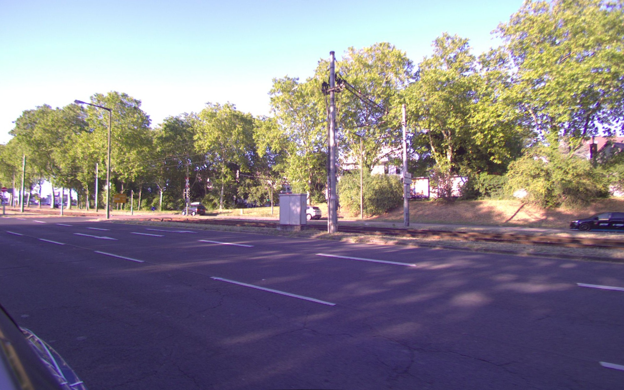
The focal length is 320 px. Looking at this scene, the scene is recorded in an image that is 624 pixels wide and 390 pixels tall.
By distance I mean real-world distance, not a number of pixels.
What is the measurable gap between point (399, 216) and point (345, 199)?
262 inches

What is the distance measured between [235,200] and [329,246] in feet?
184

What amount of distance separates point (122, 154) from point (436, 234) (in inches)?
2003

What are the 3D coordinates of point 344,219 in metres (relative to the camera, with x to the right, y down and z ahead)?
(4.80, 3.14, 41.45)

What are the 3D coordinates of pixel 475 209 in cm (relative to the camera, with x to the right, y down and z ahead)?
(1821, 160, 3507)

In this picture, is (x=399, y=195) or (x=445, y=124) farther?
(x=399, y=195)

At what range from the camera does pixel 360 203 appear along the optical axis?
128ft

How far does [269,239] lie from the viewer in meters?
14.9

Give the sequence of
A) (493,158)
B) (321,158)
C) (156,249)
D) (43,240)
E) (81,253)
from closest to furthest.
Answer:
(81,253) < (156,249) < (43,240) < (493,158) < (321,158)

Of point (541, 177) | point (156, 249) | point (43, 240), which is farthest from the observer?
point (541, 177)

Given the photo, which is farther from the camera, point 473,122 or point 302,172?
point 302,172

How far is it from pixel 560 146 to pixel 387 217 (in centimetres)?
1806

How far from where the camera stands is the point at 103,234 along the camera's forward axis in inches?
693

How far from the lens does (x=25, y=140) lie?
204ft

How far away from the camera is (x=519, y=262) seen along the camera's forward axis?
341 inches

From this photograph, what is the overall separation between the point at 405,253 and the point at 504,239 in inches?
308

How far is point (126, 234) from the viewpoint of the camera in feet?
58.2

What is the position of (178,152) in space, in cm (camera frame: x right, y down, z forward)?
(-2402, -748, 6040)

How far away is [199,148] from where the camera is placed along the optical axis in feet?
186

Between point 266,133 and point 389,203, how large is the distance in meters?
22.0

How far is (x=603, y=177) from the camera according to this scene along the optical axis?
1286 inches

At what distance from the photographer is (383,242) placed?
40.4 feet
